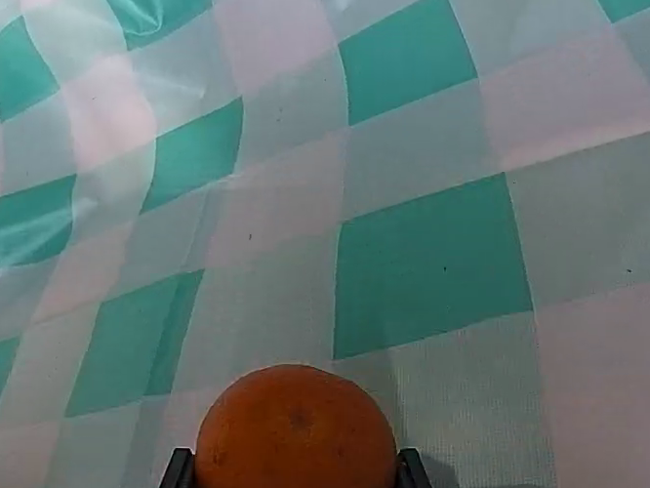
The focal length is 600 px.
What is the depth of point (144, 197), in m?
0.30
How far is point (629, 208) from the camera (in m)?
0.14
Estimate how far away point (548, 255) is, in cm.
14.9
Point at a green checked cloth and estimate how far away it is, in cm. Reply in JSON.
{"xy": [586, 65], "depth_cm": 18.1}
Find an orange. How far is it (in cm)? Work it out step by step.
Pixel: (293, 463)
Edge pixels: (195, 467), (395, 467)
Size in the image = 395 - 195 = 200 px
Physical size ≈ 3.8 cm
Depth = focal length * physical size / size in the image = 600 * 3.8 / 200 = 11.4 cm
